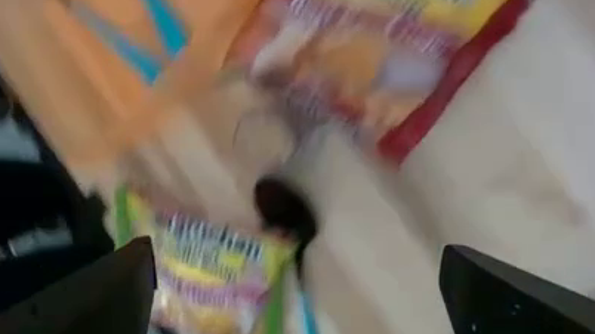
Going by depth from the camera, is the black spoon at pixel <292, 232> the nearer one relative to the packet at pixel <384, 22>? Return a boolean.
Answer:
False
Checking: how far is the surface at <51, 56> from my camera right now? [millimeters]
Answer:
Approximately 394 mm
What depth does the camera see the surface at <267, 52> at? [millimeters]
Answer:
Approximately 256 mm
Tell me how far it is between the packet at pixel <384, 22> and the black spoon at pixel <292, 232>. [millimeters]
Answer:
Approximately 158 mm
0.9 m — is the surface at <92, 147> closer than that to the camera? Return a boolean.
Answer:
True
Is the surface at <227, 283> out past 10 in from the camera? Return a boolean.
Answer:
True
